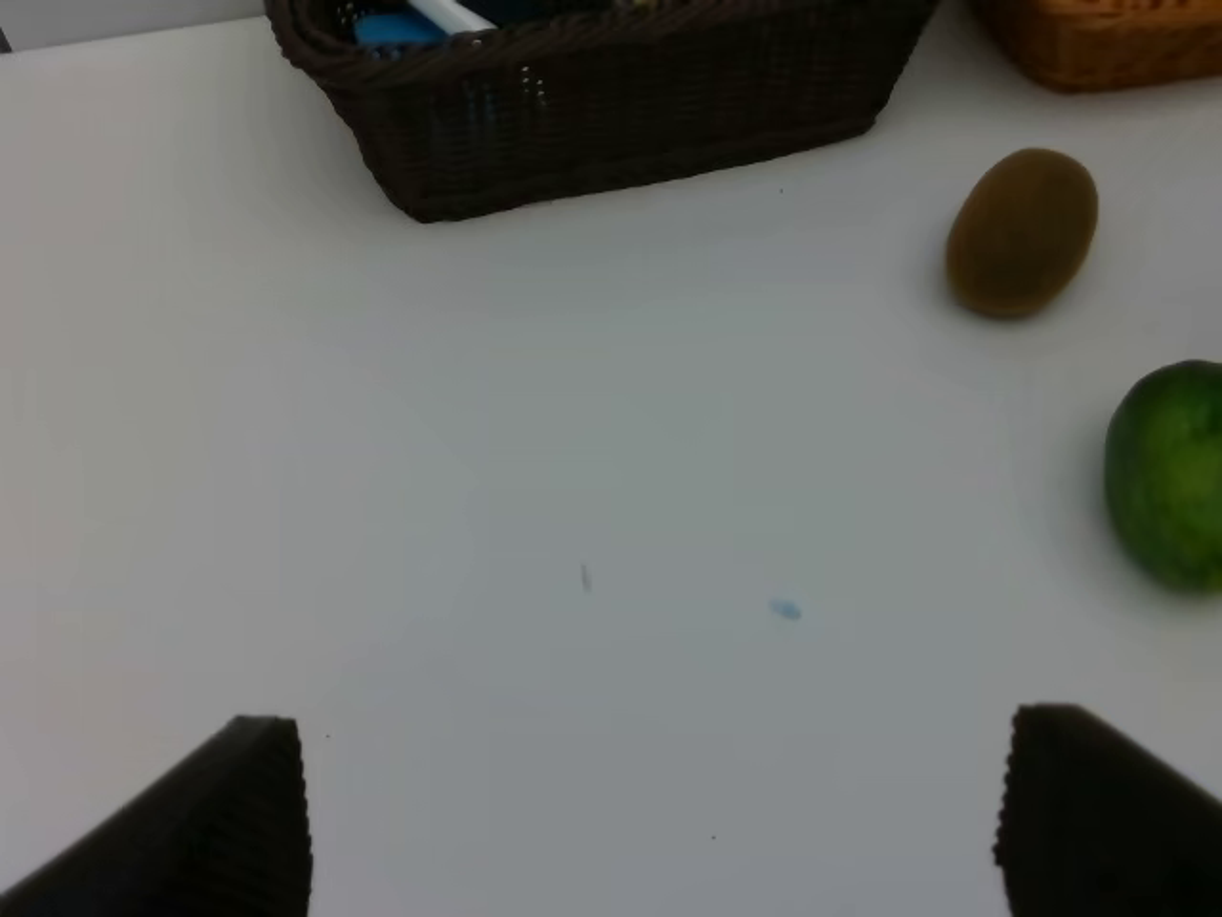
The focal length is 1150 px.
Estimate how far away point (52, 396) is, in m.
0.46
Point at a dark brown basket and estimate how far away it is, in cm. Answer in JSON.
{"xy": [611, 115], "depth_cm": 49.1}
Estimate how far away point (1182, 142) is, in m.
0.57
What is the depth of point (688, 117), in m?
0.51
